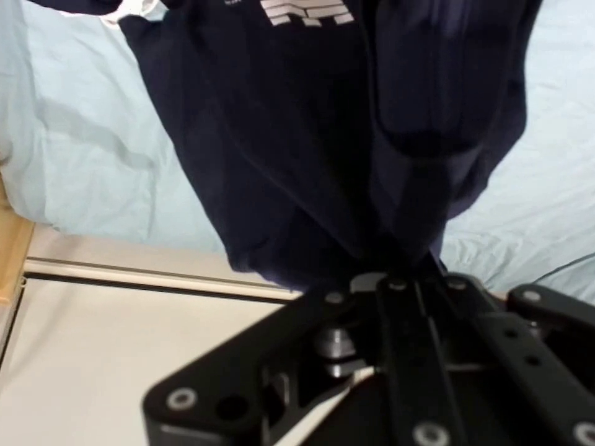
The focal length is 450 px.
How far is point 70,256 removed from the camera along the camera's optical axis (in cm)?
163.7

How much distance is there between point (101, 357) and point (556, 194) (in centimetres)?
149.1

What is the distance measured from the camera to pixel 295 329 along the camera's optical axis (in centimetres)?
10.7

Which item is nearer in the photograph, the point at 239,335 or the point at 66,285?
the point at 239,335

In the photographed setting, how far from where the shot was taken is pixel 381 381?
9.3 cm

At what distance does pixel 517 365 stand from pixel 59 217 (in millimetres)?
1241

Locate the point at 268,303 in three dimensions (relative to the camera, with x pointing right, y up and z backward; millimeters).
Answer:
(-120, -334, -1885)

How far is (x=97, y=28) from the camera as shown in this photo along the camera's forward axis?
2.211 feet

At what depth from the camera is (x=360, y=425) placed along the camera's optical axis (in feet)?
0.266

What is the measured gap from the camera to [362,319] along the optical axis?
12.1 cm

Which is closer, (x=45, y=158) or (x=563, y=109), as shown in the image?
(x=563, y=109)

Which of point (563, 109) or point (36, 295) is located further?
point (36, 295)

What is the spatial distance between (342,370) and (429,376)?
0.142 ft

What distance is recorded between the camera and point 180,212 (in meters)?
1.147

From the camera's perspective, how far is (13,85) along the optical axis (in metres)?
0.756

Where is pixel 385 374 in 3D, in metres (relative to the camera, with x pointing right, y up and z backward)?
(0.017, -0.030, -0.088)

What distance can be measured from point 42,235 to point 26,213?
0.485 m
